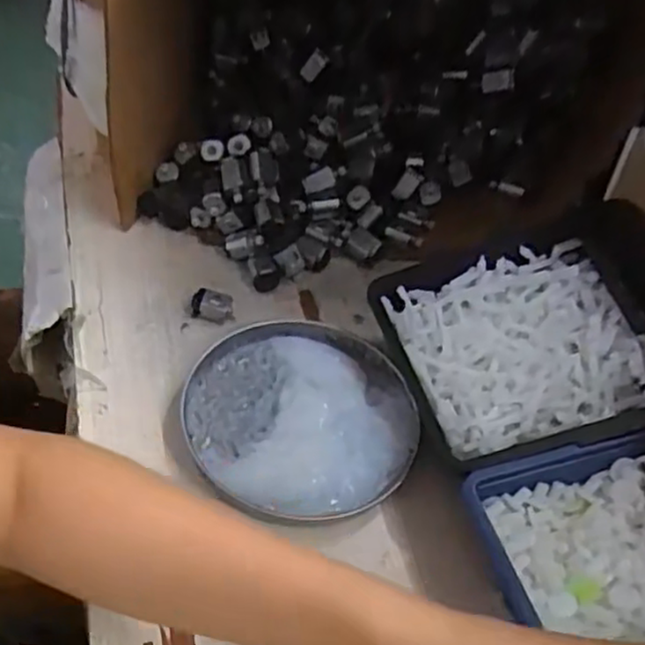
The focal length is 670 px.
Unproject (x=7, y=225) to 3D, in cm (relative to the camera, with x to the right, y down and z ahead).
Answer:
(-69.6, -20.9, 143.2)

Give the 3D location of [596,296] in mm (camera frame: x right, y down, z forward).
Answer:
(157, -9, 452)

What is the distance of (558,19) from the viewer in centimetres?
58.7

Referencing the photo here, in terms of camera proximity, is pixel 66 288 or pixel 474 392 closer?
pixel 474 392

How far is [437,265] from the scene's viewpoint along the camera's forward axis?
46.7cm

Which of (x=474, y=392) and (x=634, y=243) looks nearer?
(x=474, y=392)

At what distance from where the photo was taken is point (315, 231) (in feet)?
1.75

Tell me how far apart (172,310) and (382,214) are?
176 millimetres

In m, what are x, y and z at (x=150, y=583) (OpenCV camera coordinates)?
(-0.071, 0.108, 0.255)

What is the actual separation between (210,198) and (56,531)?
0.31 m

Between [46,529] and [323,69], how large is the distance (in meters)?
0.48

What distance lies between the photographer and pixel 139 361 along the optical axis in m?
0.45

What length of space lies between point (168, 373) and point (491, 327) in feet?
0.67

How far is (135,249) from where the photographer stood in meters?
0.52

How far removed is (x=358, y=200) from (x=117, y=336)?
0.21m

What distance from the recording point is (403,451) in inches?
16.22

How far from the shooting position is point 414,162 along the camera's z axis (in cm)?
57.0

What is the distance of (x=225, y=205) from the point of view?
51.0 cm

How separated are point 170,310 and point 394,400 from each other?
0.17 meters

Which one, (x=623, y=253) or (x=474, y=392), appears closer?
(x=474, y=392)

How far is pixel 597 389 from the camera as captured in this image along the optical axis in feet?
1.38
